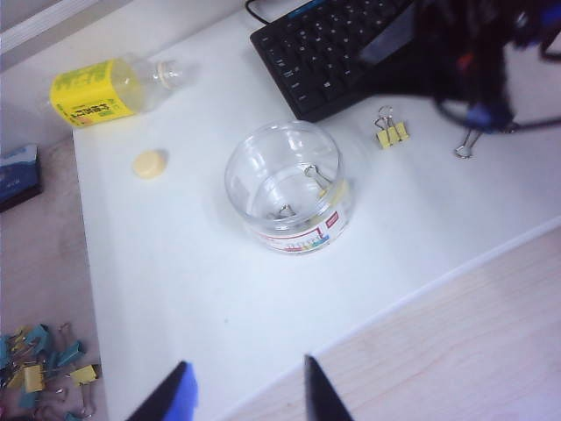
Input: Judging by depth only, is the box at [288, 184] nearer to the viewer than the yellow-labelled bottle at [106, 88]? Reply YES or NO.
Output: YES
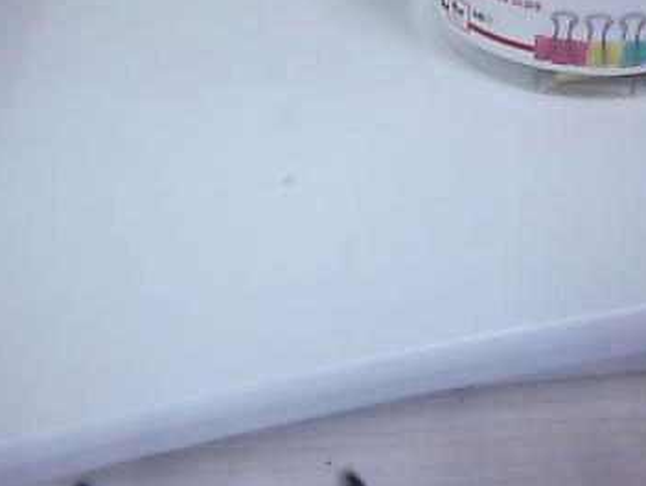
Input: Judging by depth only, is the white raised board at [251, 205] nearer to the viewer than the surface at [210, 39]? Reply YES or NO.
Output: YES
